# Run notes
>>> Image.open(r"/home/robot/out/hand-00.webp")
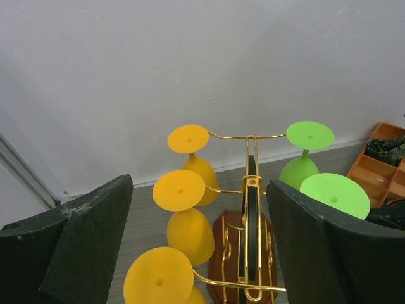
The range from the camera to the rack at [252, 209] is 300 mm.
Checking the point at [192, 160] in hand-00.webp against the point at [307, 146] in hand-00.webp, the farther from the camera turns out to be the point at [192, 160] in hand-00.webp.
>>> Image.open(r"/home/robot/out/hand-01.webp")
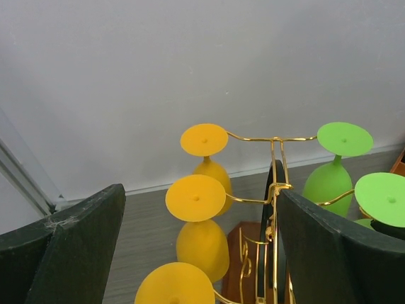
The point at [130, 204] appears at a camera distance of 678 mm.
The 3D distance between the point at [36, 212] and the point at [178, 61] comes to 518 mm.
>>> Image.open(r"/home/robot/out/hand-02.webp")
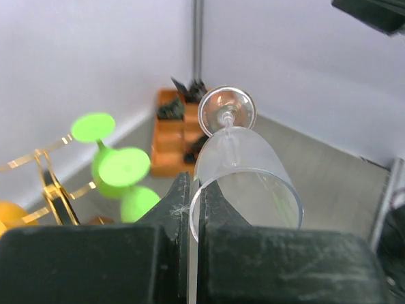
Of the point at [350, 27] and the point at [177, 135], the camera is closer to the point at [350, 27].
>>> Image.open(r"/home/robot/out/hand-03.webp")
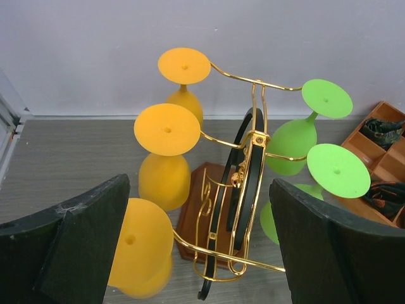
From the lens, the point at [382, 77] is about 622 mm away.
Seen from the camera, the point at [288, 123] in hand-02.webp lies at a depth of 891 mm.
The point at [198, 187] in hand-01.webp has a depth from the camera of 354 mm.
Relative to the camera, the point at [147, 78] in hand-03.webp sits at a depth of 562 mm.
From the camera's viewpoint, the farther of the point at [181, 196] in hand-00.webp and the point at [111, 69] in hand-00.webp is the point at [111, 69] in hand-00.webp.
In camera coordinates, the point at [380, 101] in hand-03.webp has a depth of 699 mm.
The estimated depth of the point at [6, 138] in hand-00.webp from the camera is 556 mm.
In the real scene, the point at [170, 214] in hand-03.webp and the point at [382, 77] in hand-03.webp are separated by 622 mm, point to point.
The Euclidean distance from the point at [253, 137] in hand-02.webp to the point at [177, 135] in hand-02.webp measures 660 mm.
